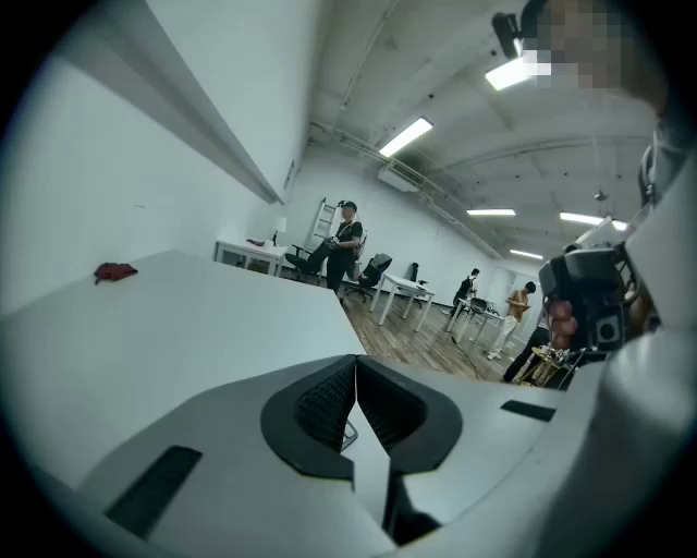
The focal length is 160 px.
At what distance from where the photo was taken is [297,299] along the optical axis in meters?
0.71

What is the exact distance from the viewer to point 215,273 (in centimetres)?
64.3

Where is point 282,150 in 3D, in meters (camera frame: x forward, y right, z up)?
(1.572, -0.795, 1.509)

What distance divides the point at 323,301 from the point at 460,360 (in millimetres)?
2344

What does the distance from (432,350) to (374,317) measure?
3.389ft

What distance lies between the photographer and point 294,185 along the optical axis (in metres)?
3.24

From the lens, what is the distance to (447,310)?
4612 mm

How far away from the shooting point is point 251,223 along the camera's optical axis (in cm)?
191.1

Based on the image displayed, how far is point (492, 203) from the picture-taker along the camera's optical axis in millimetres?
3358

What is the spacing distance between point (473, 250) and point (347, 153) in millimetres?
4916

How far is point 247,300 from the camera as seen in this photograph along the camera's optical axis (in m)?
0.56

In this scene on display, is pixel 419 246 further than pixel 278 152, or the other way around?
pixel 419 246

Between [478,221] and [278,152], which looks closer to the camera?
[278,152]

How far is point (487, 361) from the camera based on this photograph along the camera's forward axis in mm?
2079

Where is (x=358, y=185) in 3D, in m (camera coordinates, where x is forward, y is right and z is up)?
(3.566, 0.204, 2.190)

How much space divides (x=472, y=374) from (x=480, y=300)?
4.356 ft

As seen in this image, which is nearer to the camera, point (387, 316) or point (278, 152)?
point (278, 152)

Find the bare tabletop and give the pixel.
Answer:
[195,326]
